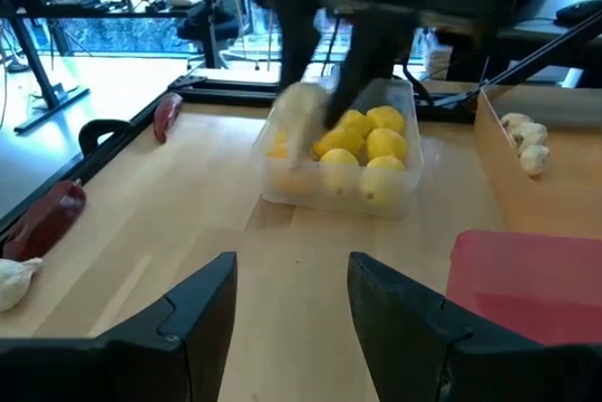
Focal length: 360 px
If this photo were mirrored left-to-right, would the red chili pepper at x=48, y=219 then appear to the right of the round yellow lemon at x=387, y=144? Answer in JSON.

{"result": "yes"}

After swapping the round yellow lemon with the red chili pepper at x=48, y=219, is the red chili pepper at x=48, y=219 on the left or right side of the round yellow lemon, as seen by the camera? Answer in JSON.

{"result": "right"}

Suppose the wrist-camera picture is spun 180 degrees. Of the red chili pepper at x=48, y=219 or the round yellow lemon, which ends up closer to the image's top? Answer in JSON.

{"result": "the red chili pepper"}

